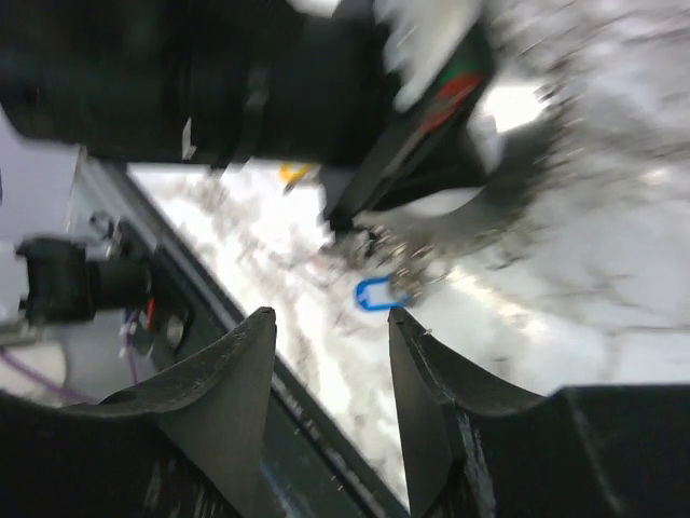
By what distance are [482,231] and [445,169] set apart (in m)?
0.054

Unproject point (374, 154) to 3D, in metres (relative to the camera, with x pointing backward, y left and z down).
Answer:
(-0.142, -0.009, -0.036)

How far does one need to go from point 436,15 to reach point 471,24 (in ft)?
0.034

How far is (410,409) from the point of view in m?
0.100

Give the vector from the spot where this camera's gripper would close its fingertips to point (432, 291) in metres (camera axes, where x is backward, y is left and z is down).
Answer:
(-0.116, -0.059, 0.000)

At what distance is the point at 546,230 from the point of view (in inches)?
8.73

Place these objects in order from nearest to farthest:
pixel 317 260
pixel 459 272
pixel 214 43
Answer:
pixel 214 43 → pixel 459 272 → pixel 317 260

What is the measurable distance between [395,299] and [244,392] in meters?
0.189

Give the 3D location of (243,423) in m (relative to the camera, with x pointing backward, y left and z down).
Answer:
(-0.102, 0.025, 0.039)

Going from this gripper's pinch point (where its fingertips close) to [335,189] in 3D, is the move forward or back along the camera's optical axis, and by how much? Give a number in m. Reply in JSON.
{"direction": "forward", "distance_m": 0.019}

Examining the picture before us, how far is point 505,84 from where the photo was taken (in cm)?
23.4

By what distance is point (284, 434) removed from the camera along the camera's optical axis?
1.181ft

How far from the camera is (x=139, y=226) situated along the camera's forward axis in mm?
526

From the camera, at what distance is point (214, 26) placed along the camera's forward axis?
0.387ft

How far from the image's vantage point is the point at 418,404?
0.286 ft

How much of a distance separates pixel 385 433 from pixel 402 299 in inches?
3.73

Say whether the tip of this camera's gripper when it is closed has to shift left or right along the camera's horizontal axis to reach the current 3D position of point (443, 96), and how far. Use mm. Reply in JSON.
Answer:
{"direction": "right", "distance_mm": 33}

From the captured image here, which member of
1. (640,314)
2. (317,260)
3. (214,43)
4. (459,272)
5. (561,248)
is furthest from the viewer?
(317,260)

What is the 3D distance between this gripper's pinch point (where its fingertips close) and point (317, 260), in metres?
0.182

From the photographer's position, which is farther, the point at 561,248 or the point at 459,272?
the point at 459,272

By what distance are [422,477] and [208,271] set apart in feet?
1.238

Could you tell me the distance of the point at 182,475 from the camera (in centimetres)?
6.6

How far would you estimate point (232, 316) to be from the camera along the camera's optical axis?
15.98 inches

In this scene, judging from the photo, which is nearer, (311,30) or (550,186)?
(311,30)

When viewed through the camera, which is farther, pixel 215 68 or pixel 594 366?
pixel 594 366

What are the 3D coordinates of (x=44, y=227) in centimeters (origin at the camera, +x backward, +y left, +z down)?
(-67.6, 49.0, -5.5)

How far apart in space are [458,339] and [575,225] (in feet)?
0.300
